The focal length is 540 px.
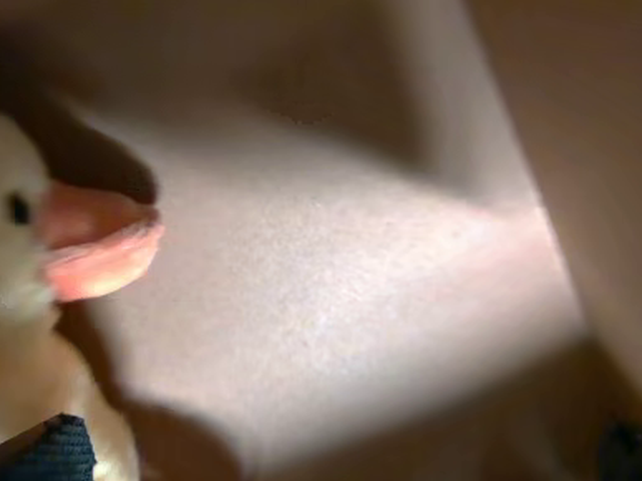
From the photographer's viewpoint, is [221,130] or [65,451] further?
[221,130]

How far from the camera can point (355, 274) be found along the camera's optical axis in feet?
0.448

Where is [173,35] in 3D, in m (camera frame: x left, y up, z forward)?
(0.031, 0.043, 0.115)

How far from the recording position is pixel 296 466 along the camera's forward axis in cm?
15.4

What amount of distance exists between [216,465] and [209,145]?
90 millimetres

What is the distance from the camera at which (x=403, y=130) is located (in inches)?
4.96

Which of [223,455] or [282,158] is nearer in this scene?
[282,158]

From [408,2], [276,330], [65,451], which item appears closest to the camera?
[65,451]

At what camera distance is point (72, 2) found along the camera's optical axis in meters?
0.111

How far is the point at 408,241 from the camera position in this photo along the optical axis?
13.5cm

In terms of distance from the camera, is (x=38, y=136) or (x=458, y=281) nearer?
(x=38, y=136)

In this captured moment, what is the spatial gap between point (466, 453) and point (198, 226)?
10.4cm

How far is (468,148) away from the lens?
128mm

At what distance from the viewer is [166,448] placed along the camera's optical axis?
148mm

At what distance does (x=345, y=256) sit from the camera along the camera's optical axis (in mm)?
134

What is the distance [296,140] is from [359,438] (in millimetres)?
86

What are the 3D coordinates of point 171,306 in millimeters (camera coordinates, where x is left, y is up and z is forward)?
(37, -16, 134)

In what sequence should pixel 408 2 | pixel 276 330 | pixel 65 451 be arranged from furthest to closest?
pixel 276 330
pixel 408 2
pixel 65 451

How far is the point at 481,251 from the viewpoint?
0.138 metres

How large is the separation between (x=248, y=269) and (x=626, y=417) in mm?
123

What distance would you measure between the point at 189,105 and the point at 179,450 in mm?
93

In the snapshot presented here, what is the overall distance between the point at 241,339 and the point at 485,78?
0.087 m

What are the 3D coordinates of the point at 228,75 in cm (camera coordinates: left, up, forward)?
(2.0, 3.6, 11.9)
